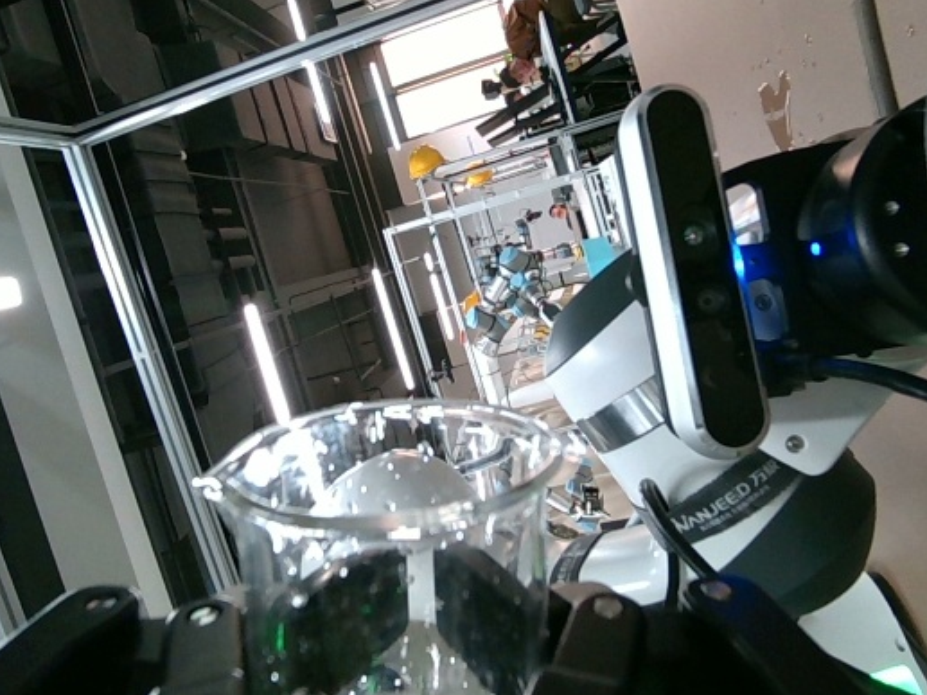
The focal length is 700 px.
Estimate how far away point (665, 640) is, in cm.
10.3
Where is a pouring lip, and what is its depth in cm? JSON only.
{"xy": [414, 525], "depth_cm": 9.5}
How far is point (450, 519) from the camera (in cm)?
9.6
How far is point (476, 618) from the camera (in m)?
0.098
